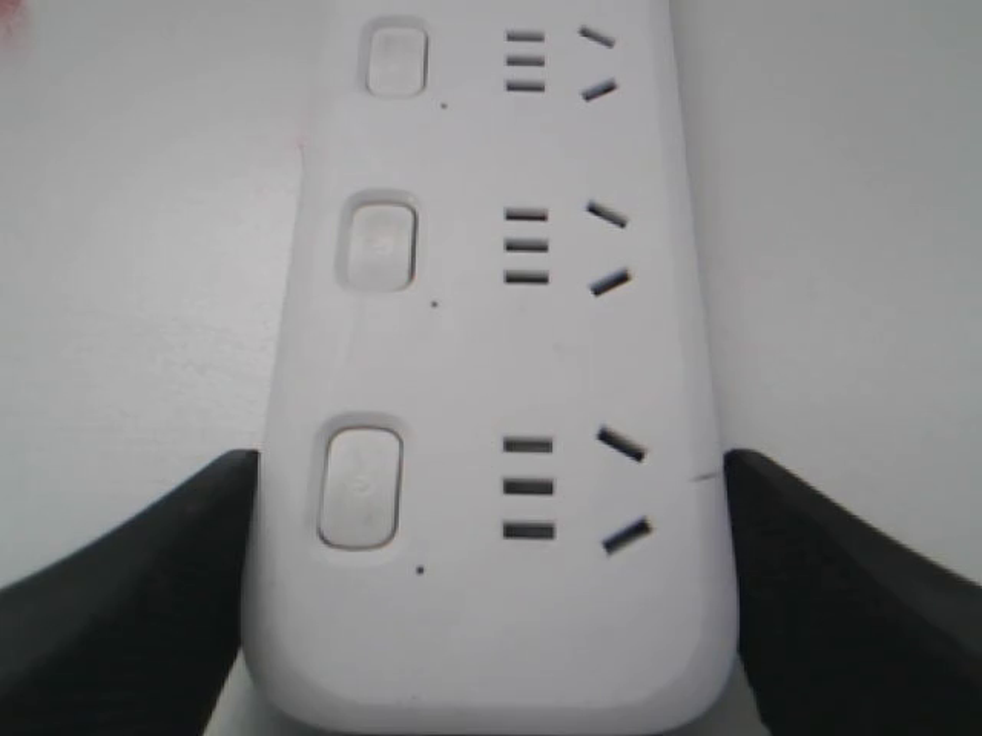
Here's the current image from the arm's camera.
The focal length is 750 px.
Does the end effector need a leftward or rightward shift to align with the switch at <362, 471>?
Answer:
For the switch at <362, 471>, it's left.
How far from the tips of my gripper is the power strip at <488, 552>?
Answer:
Around 1.3 cm, I'd say.
